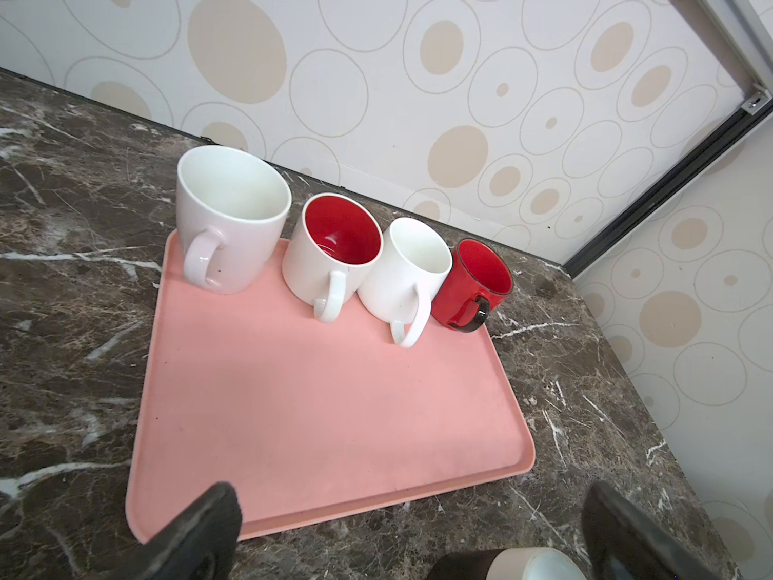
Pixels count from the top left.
**Question:** If I nudge the handle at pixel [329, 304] horizontally to increase its separation from the gripper, does it move right or left?
**Answer:** left

**Question:** From the camera's view, which way should the red mug at pixel [476, 287] be slid if it is meant to get closer to the white-based mug at pixel [233, 193] sideways: left or right?
**Answer:** left

**Question:** After a quarter turn to the left, which edge would the white-based mug at pixel [233, 193] be closer to, the top or bottom?
**Answer:** bottom

**Question:** If the photo is rotated 90 degrees clockwise, which ends up farther right: the white-based mug at pixel [233, 193] or the handle?
**Answer:** the white-based mug

**Question:** Would you agree or disagree with calling it a mistake to say the red mug at pixel [476, 287] is right of the gripper from the camera's view?
**Answer:** disagree

